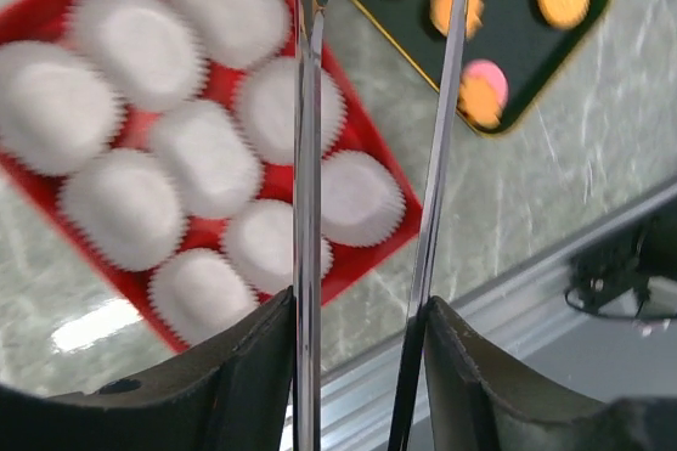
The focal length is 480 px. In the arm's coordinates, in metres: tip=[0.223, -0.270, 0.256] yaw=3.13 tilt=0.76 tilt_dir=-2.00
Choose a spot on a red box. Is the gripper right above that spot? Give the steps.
Red box: pixel (34, 17)
Going straight down, the gripper lands at: (267, 211)
Offset right in the image ≈ -0.130 m
Offset up in the image ≈ 0.120 m
Image right, in the arm's axes = (cos(yaw), sin(yaw)) = (cos(3.13), sin(3.13)) = (-1.000, 0.012)
Image up, in the arm's axes = (-sin(yaw), cos(yaw)) = (-0.012, -1.000)
Move = offset right · image right + offset up · image up = -0.130 · (-1.000, 0.012) + 0.120 · (-0.012, -1.000) = (0.129, -0.122) m
Goal = tip + move = (0.223, -0.270) + (0.129, -0.122) = (0.352, -0.392) m
Distance to move = √(0.129² + (-0.122)²) = 0.178 m
Lined up (within 0.02 m)? 0.178 ≥ 0.02, so no
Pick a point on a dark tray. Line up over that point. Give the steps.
Dark tray: pixel (515, 37)
Going straight down, the gripper lands at: (267, 211)
Offset right in the image ≈ 0.214 m
Offset up in the image ≈ 0.141 m
Image right, in the arm's axes = (cos(yaw), sin(yaw)) = (cos(3.13), sin(3.13)) = (-1.000, 0.012)
Image up, in the arm's axes = (-sin(yaw), cos(yaw)) = (-0.012, -1.000)
Move = offset right · image right + offset up · image up = 0.214 · (-1.000, 0.012) + 0.141 · (-0.012, -1.000) = (-0.216, -0.138) m
Goal = tip + move = (0.223, -0.270) + (-0.216, -0.138) = (0.007, -0.408) m
Distance to move = √((-0.216)² + (-0.138)²) = 0.256 m
Lined up before the move (within 0.02 m)? 0.256 ≥ 0.02, so no
